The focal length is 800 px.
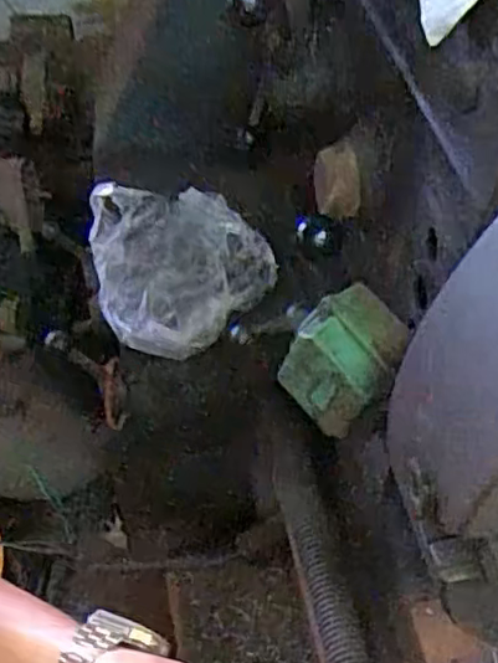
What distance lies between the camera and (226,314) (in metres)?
0.864

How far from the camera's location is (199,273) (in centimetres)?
89.9

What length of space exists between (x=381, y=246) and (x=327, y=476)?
0.826 ft

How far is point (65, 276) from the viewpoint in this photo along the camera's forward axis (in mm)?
1136

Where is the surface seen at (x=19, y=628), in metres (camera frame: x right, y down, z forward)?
(-0.105, 0.135, 0.349)

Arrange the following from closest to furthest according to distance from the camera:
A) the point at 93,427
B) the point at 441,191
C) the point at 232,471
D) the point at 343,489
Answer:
the point at 441,191 → the point at 343,489 → the point at 232,471 → the point at 93,427

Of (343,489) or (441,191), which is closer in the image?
(441,191)

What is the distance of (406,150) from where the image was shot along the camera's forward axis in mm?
700

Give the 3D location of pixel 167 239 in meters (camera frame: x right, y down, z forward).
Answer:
(-0.090, -0.098, 0.906)

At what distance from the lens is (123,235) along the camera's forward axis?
90.0 cm

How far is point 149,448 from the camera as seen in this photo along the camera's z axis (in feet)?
3.232

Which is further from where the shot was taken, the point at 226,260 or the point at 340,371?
the point at 226,260

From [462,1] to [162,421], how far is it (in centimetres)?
58.8

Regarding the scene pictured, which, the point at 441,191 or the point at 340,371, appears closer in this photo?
the point at 340,371

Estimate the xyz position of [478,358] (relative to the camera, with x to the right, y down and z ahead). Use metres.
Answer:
(0.113, 0.014, 0.393)

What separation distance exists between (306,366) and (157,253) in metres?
0.339

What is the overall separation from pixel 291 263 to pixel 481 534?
1.788 feet

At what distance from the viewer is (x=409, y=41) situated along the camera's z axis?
0.560 m

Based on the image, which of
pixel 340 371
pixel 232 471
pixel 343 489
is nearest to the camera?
pixel 340 371

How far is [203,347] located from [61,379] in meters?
0.441

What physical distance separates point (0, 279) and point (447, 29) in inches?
32.28

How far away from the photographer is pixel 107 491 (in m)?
1.258

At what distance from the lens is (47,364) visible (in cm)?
120.7
